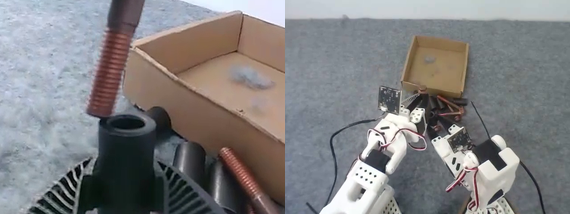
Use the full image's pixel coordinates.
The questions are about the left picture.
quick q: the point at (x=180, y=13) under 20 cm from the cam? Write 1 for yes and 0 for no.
0

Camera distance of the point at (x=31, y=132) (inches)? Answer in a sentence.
The point at (x=31, y=132) appears at a camera distance of 8.4 in.

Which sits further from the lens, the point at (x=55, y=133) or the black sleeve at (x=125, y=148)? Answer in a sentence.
Looking at the black sleeve at (x=125, y=148) and the point at (x=55, y=133), the one further back is the point at (x=55, y=133).

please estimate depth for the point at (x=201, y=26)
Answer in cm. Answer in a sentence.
The camera sees the point at (x=201, y=26) at a depth of 27.7 cm.

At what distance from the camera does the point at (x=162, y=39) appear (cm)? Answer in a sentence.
The range from the camera to the point at (x=162, y=39) is 25.0 cm.

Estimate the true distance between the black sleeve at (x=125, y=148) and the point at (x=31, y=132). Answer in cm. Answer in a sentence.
The black sleeve at (x=125, y=148) and the point at (x=31, y=132) are 13.0 cm apart.

